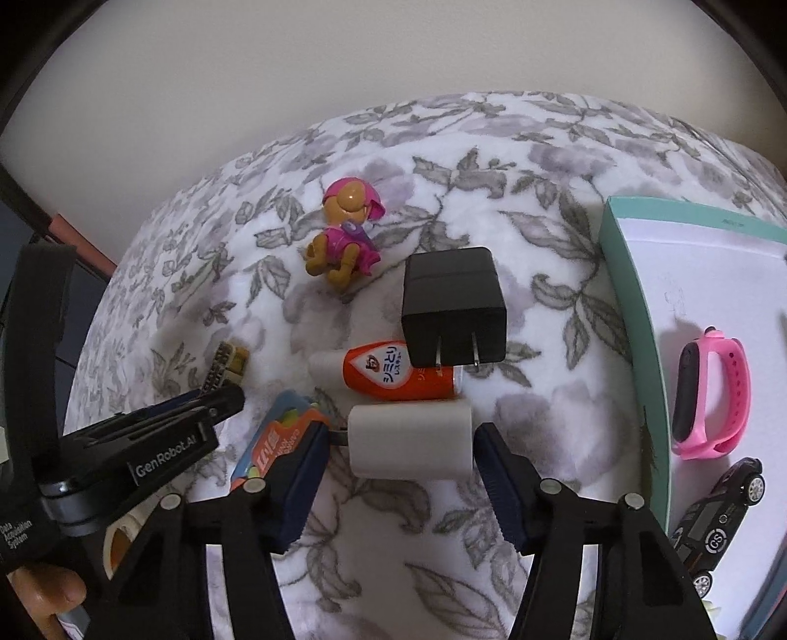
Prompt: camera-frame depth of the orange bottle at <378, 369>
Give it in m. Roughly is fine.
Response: Approximately 0.13 m

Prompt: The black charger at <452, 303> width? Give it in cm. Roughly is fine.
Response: Approximately 4 cm

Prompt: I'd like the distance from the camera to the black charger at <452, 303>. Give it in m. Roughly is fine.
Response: Approximately 0.10 m

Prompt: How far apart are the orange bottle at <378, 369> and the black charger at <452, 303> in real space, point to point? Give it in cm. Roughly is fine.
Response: Approximately 5 cm

